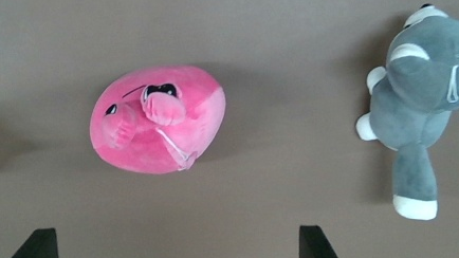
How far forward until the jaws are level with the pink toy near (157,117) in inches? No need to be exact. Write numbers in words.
twelve inches
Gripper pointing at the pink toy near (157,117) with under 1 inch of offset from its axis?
no
